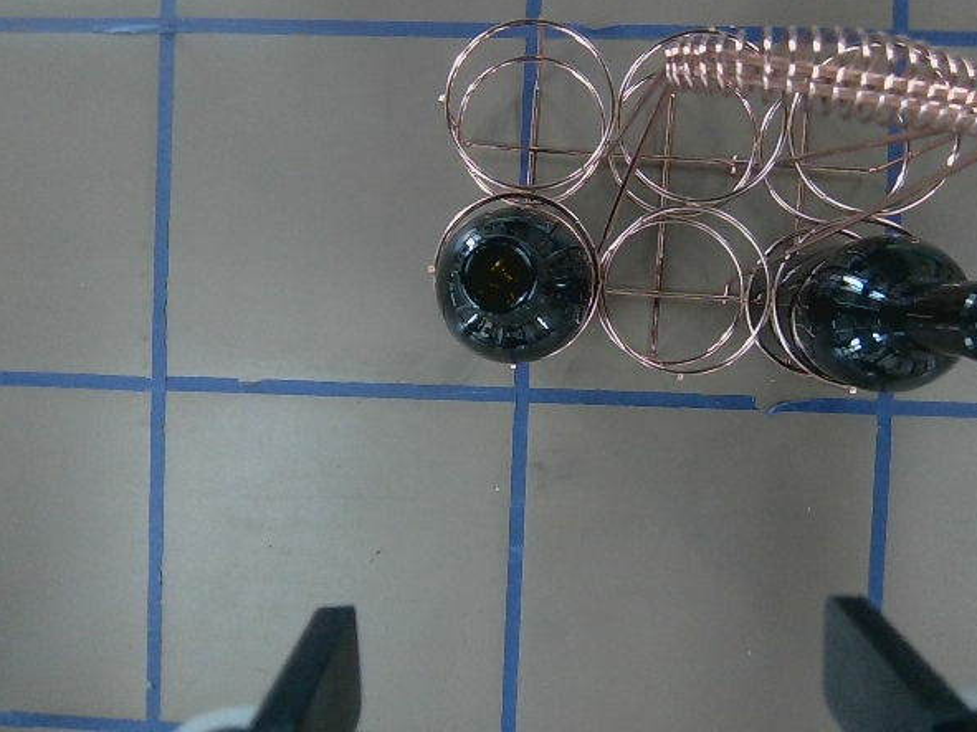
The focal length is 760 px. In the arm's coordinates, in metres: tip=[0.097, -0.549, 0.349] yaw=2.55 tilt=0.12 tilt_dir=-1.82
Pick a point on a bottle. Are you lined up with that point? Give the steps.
Bottle: pixel (876, 311)
Where the gripper would land: (571, 434)
Offset right in the image ≈ 0.128 m
Offset up in the image ≈ 0.070 m
Image right, in the arm's axes = (cos(yaw), sin(yaw)) = (cos(2.55), sin(2.55)) = (-0.830, 0.558)
Image up, in the arm's axes = (-sin(yaw), cos(yaw)) = (-0.558, -0.830)
Move = offset right × image right + offset up × image up = 0.128 × (-0.830, 0.558) + 0.070 × (-0.558, -0.830) = (-0.145, 0.013) m
Target = tip + move = (0.097, -0.549) + (-0.145, 0.013) = (-0.048, -0.536) m
Length of the move = √((-0.145)² + 0.013²) = 0.146 m
Lined up (within 0.02 m)? 0.146 ≥ 0.02, so no
